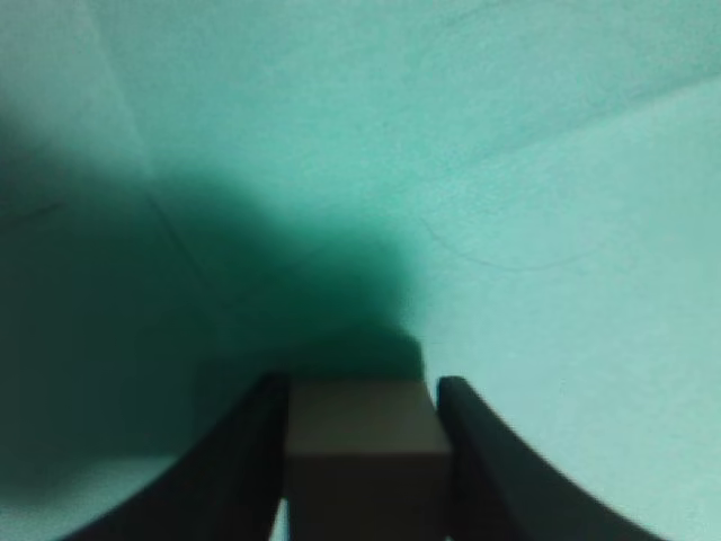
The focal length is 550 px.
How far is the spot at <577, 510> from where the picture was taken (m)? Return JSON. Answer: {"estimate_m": 0.068}
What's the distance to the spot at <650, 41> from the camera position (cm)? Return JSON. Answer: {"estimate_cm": 12.8}
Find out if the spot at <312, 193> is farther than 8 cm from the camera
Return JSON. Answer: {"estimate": true}
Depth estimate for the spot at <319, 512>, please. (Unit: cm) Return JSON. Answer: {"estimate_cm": 9.4}
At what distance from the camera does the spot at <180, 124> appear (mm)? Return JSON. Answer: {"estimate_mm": 110}
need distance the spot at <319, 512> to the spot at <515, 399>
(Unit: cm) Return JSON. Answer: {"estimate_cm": 6.3}
